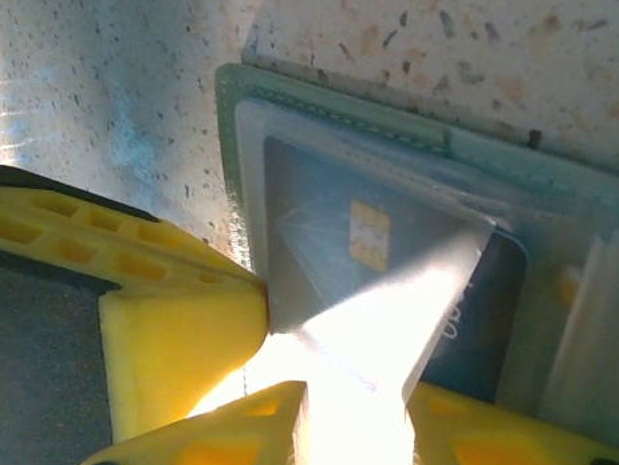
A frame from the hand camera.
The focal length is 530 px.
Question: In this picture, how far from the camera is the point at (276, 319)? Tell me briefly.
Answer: Around 119 millimeters.

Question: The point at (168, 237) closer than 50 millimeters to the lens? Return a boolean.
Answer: False

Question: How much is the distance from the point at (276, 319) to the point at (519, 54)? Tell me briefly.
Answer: roughly 77 millimeters

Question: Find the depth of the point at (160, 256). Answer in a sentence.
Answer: Its depth is about 113 millimeters.

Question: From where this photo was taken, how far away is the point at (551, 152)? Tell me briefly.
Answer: 66 millimeters from the camera.

